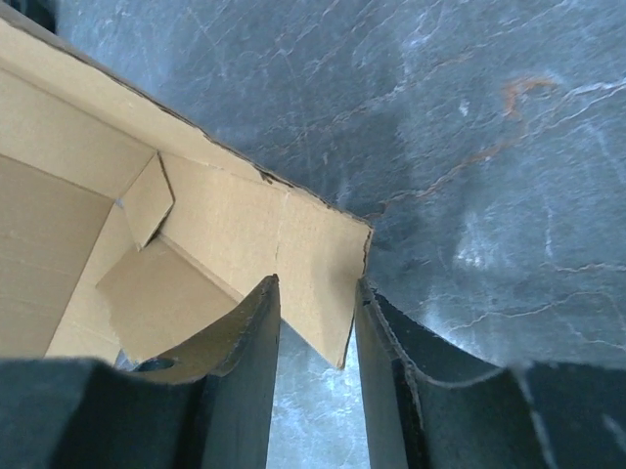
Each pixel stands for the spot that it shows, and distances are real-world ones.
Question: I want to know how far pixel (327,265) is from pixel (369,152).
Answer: 0.056 m

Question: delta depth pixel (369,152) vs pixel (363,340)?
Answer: 0.078 m

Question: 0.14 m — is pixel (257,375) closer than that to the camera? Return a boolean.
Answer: true

